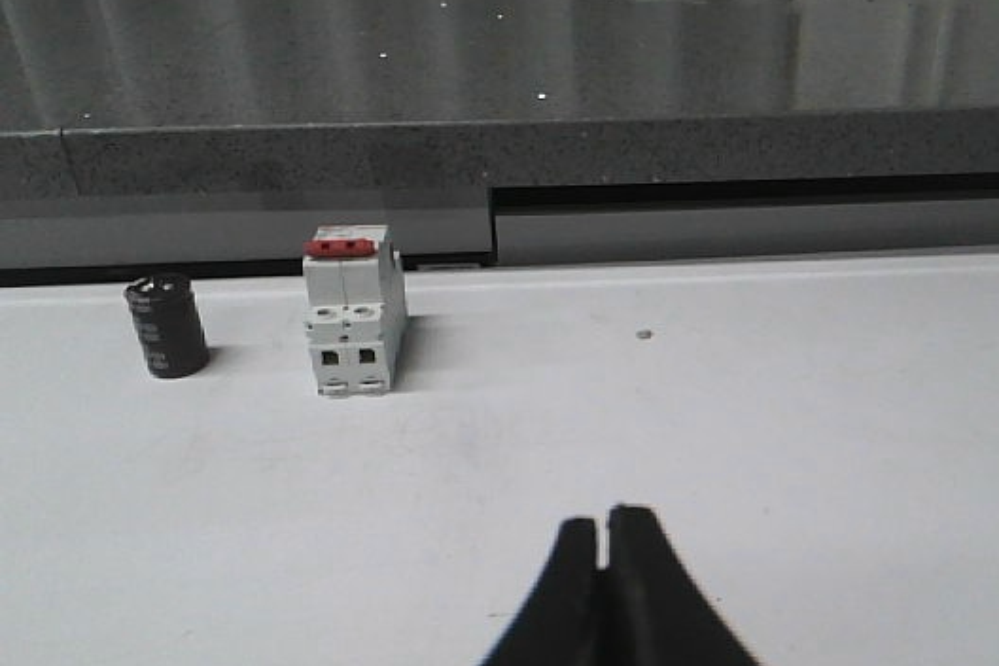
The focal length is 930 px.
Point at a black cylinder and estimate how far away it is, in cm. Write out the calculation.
Pixel: (175, 350)
Opposite edges: (153, 275), (182, 375)
Size in the image = √((182 − 153)² + (375 − 275)²) = 104 px
True size ≈ 5.2 cm
Distance from the camera = focal length × true size ÷ size in the image = 930 × 5.2 ÷ 104 = 46.5 cm
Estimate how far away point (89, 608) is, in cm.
34.3
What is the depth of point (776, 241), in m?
0.599
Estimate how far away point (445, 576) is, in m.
0.355
